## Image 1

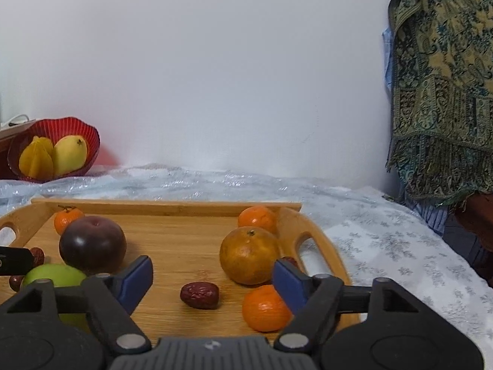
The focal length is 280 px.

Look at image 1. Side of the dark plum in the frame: left.
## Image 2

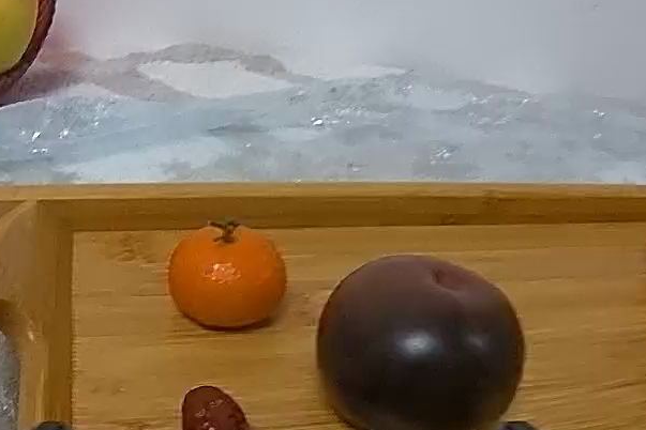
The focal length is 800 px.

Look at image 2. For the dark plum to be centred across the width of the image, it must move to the left.
